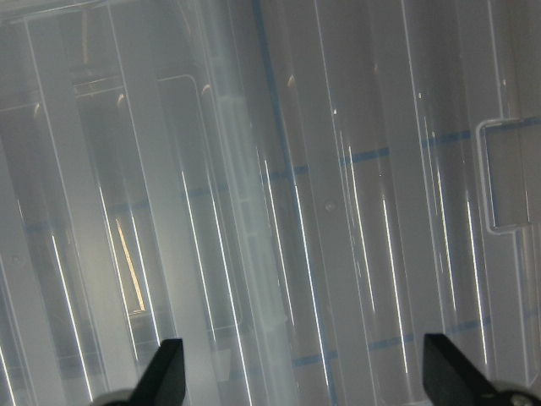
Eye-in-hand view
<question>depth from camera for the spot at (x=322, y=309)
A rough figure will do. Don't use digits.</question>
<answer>Nineteen inches.</answer>
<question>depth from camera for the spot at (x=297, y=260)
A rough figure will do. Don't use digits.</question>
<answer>Nineteen inches.</answer>
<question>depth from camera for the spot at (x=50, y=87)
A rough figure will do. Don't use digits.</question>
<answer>Eighteen inches.</answer>
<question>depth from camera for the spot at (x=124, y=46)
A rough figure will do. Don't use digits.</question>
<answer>Eighteen inches.</answer>
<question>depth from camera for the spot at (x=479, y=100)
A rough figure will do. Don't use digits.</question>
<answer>Nineteen inches.</answer>
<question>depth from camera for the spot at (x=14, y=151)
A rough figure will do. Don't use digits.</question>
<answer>Eighteen inches.</answer>
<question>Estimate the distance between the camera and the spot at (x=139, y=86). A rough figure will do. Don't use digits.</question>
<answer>Eighteen inches.</answer>
